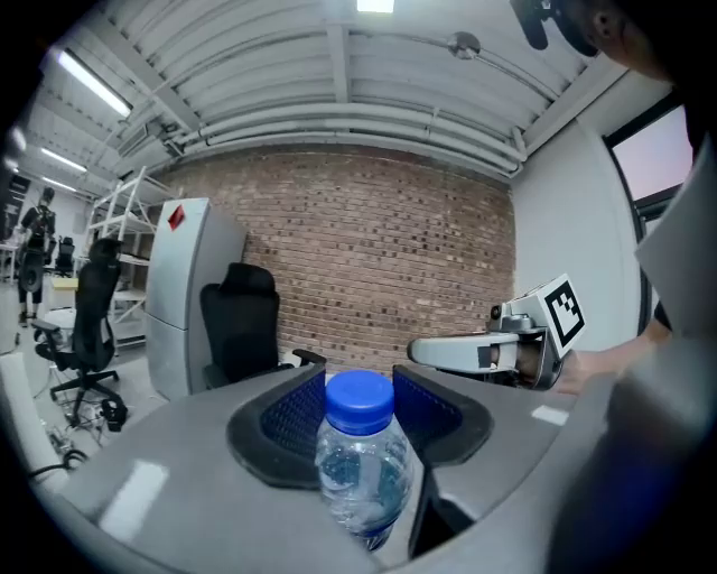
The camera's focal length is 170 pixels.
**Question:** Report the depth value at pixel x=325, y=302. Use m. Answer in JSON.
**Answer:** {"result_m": 1.4}

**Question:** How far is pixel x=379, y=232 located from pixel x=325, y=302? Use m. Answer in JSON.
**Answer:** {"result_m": 0.7}

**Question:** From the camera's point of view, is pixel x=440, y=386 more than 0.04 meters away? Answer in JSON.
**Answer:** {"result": true}

